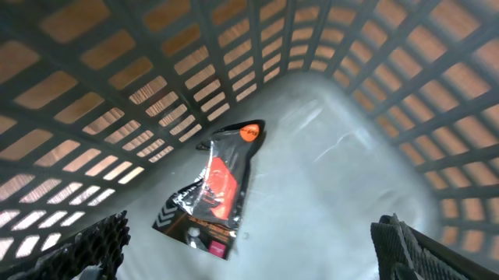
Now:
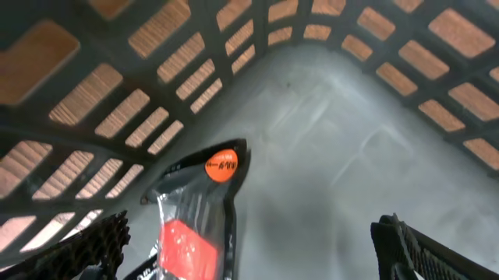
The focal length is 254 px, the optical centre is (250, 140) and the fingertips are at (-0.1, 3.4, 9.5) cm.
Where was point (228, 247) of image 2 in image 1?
[243, 185]
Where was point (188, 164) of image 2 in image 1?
[229, 129]
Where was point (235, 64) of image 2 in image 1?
[266, 77]
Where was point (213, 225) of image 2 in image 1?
[238, 166]
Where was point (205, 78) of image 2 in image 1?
[248, 81]
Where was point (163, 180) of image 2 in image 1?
[213, 135]
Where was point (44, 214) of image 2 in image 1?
[144, 125]
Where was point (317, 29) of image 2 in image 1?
[319, 64]
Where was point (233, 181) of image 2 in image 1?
[254, 143]
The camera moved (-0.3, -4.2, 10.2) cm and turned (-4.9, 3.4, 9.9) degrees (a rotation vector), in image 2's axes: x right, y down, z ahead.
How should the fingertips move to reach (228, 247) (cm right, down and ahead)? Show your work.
Same point in image 1: (243, 185)
Lens distortion: small
Corrected for the turn = (243, 185) rotated by (4.9, -3.4, -9.9) degrees = (234, 165)
Disparity in y = 165 - 247 = -82 px
Pixels from centre = 165 - 140 = 25 px
Depth = (focal length * move down - pixels from centre * move ahead) / disparity = (254 * (-4.2) - 25 * 10.2) / (-82) = (-1066.8 - 255) / (-82) = -1321.8 / (-82) = 16.1 cm
Right of the camera = (x - centre x) * depth / focal length = (228 - 250) * 16.1 / 254 = -1.4 cm
Down from the camera = (y - centre y) * depth / focal length = (247 - 140) * 16.1 / 254 = 6.8 cm
From the fingertips = (right, down, depth) - fingertips = (-1.4, 6.8, 16.1) - (-0.1, 3.4, 9.5) = (-1.3, 3.4, 6.6) cm
Would closing now pinch that exact spot? no
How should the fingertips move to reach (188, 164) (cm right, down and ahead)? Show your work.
Same point in image 1: (229, 129)
Lens distortion: small
Corrected for the turn = (229, 129) rotated by (4.9, -3.4, -9.9) degrees = (210, 112)
Disparity in y = 112 - 164 = -52 px
Pixels from centre = 112 - 140 = -28 px
Depth = (focal length * move down - pixels from centre * move ahead) / disparity = (254 * (-4.2) - (-28) * 10.2) / (-52) = (-1066.8 - (-285.6)) / (-52) = -781.2 / (-52) = 15.0 cm
Right of the camera = (x - centre x) * depth / focal length = (188 - 250) * 15.0 / 254 = -3.7 cm
Down from the camera = (y - centre y) * depth / focal length = (164 - 140) * 15.0 / 254 = 1.4 cm
From the fingertips = (right, down, depth) - fingertips = (-3.7, 1.4, 15.0) - (-0.1, 3.4, 9.5) = (-3.6, -2.0, 5.5) cm
Would closing now pinch that exact spot? no
